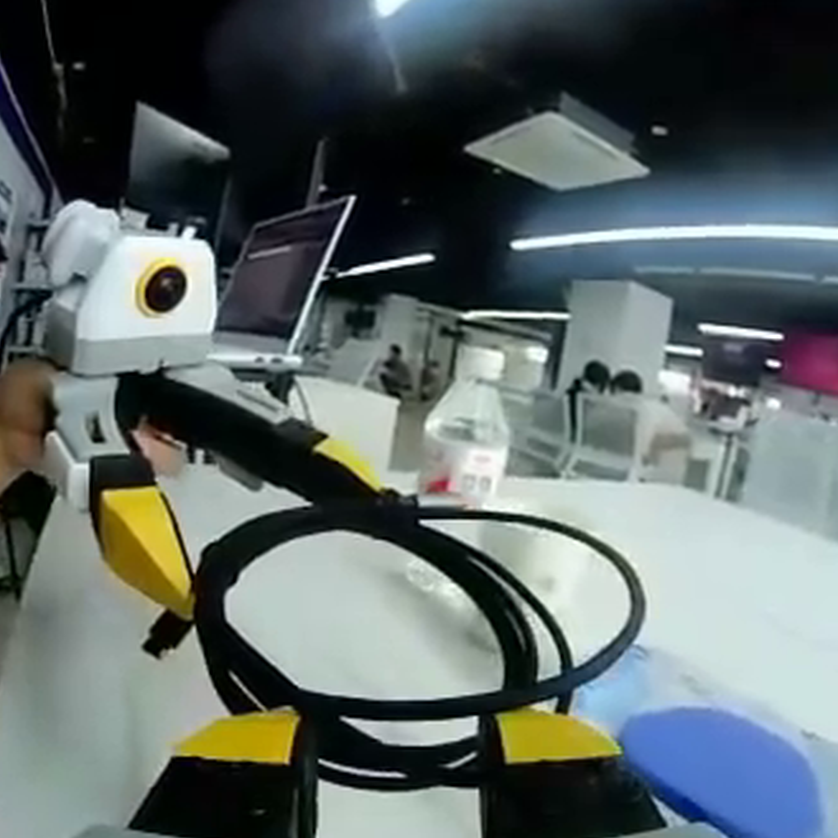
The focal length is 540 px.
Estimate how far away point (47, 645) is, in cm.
23.2
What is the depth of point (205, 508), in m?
0.509
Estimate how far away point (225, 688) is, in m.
0.135
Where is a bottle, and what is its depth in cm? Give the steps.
Position in the image: (462, 441)
Endpoints: (427, 421), (508, 430)
Apparent size = √((508 − 427)² + (430 − 421)²) = 81 px
True size ≈ 5.8 cm
Depth = focal length × true size / apparent size = 540 × 5.8 / 81 = 38.7 cm
